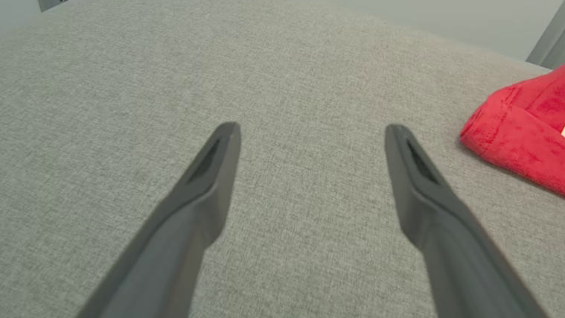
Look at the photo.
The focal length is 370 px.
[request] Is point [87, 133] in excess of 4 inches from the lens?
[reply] yes
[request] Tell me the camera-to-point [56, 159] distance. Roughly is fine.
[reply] 8 inches
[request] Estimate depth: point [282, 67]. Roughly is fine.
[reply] 12 inches
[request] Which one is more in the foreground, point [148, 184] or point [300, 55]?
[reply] point [148, 184]
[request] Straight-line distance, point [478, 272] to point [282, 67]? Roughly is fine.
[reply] 10 inches
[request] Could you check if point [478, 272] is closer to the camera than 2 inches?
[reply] no
